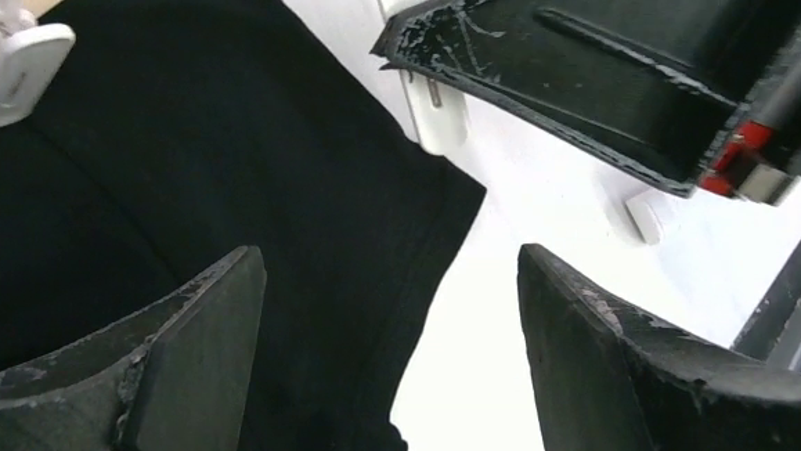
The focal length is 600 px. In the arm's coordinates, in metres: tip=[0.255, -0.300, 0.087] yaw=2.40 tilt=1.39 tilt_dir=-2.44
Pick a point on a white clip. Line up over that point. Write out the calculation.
White clip: pixel (11, 51)
Where the gripper would land: (270, 322)
Error right in the image ≈ -0.090 m
Error up in the image ≈ 0.037 m
Image right, in the arm's axes = (cos(yaw), sin(yaw)) = (cos(2.40), sin(2.40)) = (-0.737, 0.675)
Image up, in the arm's axes = (-sin(yaw), cos(yaw)) = (-0.675, -0.737)
Move = error right × image right + error up × image up = -0.090 × (-0.737, 0.675) + 0.037 × (-0.675, -0.737) = (0.041, -0.088) m
Goal = tip + move = (0.255, -0.300) + (0.041, -0.088) = (0.296, -0.388) m
Length of the move = √(0.041² + (-0.088)²) = 0.097 m
Lined up to begin with (within 0.02 m)? 0.097 ≥ 0.02, so no
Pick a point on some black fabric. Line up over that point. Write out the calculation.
Black fabric: pixel (204, 144)
Where the gripper would land: (270, 322)
Error right in the image ≈ -0.031 m
Error up in the image ≈ 0.059 m
Image right, in the arm's axes = (cos(yaw), sin(yaw)) = (cos(2.40), sin(2.40)) = (-0.737, 0.675)
Image up, in the arm's axes = (-sin(yaw), cos(yaw)) = (-0.675, -0.737)
Move = error right × image right + error up × image up = -0.031 × (-0.737, 0.675) + 0.059 × (-0.675, -0.737) = (-0.017, -0.064) m
Goal = tip + move = (0.255, -0.300) + (-0.017, -0.064) = (0.238, -0.364) m
Length of the move = √((-0.017)² + (-0.064)²) = 0.066 m
Lined up to begin with (within 0.02 m)? 0.066 ≥ 0.02, so no
